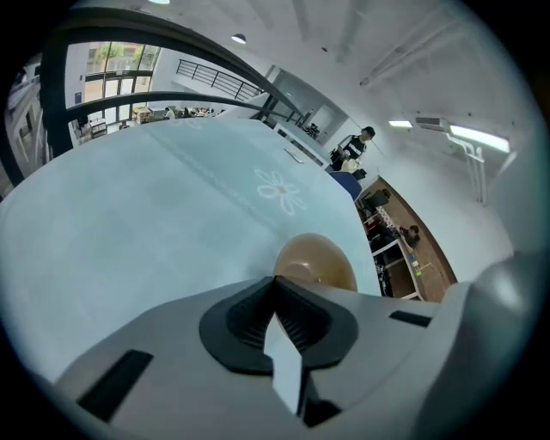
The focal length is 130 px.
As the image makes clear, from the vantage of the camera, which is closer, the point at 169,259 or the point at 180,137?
the point at 169,259

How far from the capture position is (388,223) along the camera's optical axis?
2442 millimetres

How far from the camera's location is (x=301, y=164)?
53.9 cm

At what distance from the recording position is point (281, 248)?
0.204 metres

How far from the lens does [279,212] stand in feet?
0.840

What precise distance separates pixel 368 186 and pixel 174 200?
249.26 inches

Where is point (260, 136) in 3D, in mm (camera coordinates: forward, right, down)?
(493, -52, -334)

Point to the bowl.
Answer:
[315,260]

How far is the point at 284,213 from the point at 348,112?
18.509 feet

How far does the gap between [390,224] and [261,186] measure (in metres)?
3.448

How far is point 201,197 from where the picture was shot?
176mm

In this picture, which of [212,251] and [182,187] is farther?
[182,187]

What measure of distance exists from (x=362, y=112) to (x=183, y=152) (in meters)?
5.840

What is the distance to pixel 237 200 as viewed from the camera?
8.34 inches

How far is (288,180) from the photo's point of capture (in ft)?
1.208

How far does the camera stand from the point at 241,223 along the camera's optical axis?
19.1 centimetres

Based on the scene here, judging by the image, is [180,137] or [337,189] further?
[337,189]

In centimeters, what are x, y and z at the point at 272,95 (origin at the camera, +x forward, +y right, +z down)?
(90.7, -0.2, -106.7)
